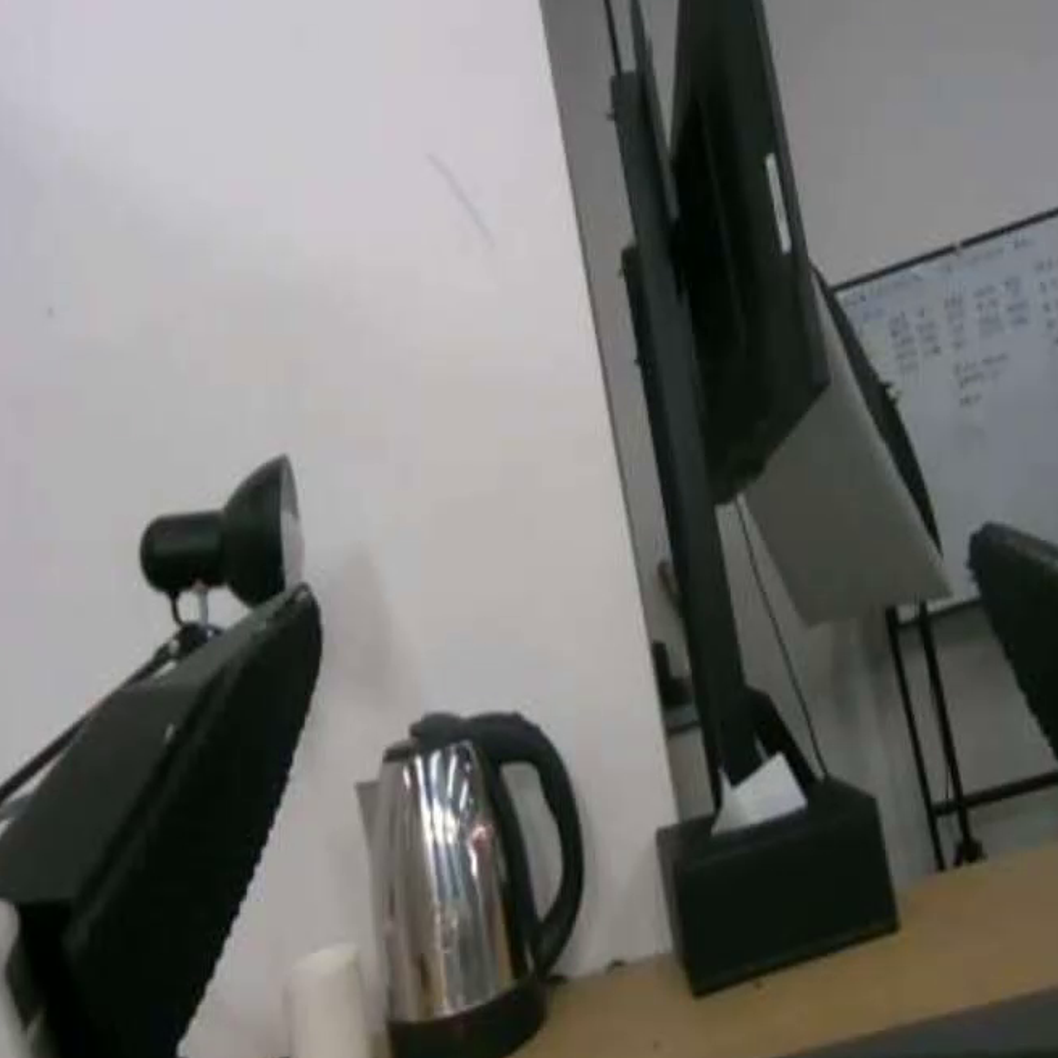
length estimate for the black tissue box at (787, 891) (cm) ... 20.5
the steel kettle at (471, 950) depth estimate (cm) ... 69.2
